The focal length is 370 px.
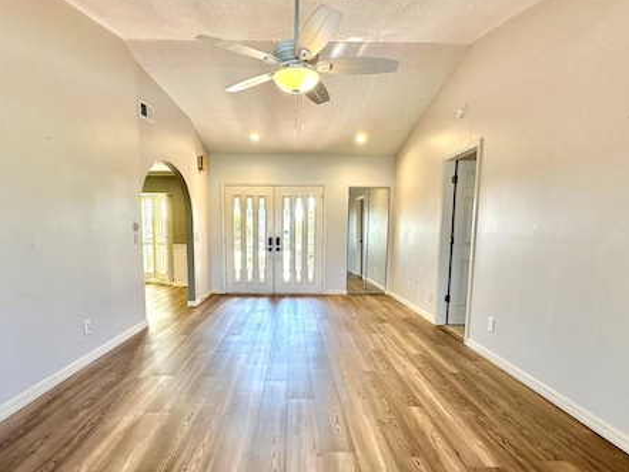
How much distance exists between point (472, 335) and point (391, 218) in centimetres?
356

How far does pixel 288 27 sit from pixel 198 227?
3666 mm

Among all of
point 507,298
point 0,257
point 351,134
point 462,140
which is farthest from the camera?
point 351,134

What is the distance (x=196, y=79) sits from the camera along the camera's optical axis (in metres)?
4.77

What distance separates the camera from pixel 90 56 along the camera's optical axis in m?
3.36

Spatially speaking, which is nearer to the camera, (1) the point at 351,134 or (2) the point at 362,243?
(1) the point at 351,134

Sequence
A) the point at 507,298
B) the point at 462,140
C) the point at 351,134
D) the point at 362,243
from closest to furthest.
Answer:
the point at 507,298 < the point at 462,140 < the point at 351,134 < the point at 362,243

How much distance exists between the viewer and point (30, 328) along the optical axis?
247cm

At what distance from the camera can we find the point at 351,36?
3.74 meters

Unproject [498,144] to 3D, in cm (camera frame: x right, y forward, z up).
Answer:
(173, 374, 83)

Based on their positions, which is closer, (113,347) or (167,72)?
(113,347)

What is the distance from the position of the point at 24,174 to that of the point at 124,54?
6.65ft

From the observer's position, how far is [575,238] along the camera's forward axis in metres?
2.67

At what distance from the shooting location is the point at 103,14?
3292mm

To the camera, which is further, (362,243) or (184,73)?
(362,243)

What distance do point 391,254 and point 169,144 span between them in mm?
4334

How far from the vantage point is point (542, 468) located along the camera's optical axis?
6.31 feet

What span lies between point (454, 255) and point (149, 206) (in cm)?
673

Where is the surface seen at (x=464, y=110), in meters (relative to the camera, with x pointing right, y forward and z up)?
(1.67, 4.46, 1.37)

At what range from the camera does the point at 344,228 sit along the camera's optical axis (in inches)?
284

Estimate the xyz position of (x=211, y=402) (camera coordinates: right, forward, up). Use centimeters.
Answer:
(-75, 252, -122)

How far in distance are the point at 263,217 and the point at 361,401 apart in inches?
196

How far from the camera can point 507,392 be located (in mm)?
2857
